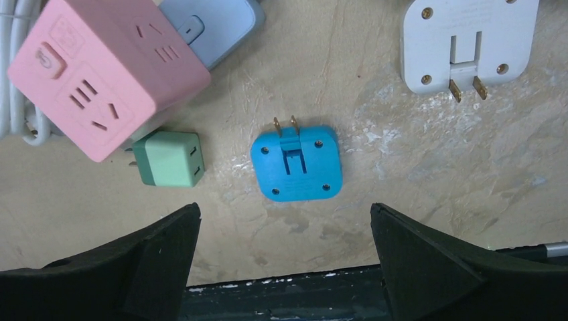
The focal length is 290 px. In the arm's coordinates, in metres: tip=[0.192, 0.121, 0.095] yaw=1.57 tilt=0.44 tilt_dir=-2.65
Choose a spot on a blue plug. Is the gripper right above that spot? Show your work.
Blue plug: pixel (295, 152)
Going straight down, the gripper lands at: (307, 160)
Gap right in the picture ≈ -0.010 m
Gap up in the picture ≈ 0.004 m
Picture right, in the arm's axes = (cos(yaw), sin(yaw)) = (cos(1.57), sin(1.57)) = (0.001, 1.000)
Picture up, in the arm's axes = (-sin(yaw), cos(yaw)) = (-1.000, 0.001)
Move = gap right · picture right + gap up · picture up = -0.010 · (0.001, 1.000) + 0.004 · (-1.000, 0.001) = (-0.004, -0.010) m
New position = tip + move = (0.192, 0.121) + (-0.004, -0.010) = (0.188, 0.111) m
Length of the move = √((-0.004)² + (-0.010)²) = 0.011 m
Lined up (within 0.02 m)? 0.011 < 0.02, so yes
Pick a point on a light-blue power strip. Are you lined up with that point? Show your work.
Light-blue power strip: pixel (214, 23)
Going straight down, the gripper lands at: (307, 160)
Gap right in the picture ≈ -0.054 m
Gap up in the picture ≈ 0.090 m
Picture right, in the arm's axes = (cos(yaw), sin(yaw)) = (cos(1.57), sin(1.57)) = (0.001, 1.000)
Picture up, in the arm's axes = (-sin(yaw), cos(yaw)) = (-1.000, 0.001)
Move = gap right · picture right + gap up · picture up = -0.054 · (0.001, 1.000) + 0.090 · (-1.000, 0.001) = (-0.090, -0.054) m
New position = tip + move = (0.192, 0.121) + (-0.090, -0.054) = (0.102, 0.067) m
Length of the move = √((-0.090)² + (-0.054)²) = 0.105 m
Lined up (within 0.02 m)? 0.105 ≥ 0.02, so no
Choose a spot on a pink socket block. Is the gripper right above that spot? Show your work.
Pink socket block: pixel (105, 67)
Going straight down, the gripper lands at: (307, 160)
Gap right in the picture ≈ -0.080 m
Gap up in the picture ≈ 0.071 m
Picture right, in the arm's axes = (cos(yaw), sin(yaw)) = (cos(1.57), sin(1.57)) = (0.001, 1.000)
Picture up, in the arm's axes = (-sin(yaw), cos(yaw)) = (-1.000, 0.001)
Move = gap right · picture right + gap up · picture up = -0.080 · (0.001, 1.000) + 0.071 · (-1.000, 0.001) = (-0.071, -0.080) m
New position = tip + move = (0.192, 0.121) + (-0.071, -0.080) = (0.121, 0.041) m
Length of the move = √((-0.071)² + (-0.080)²) = 0.107 m
Lined up (within 0.02 m)? 0.107 ≥ 0.02, so no
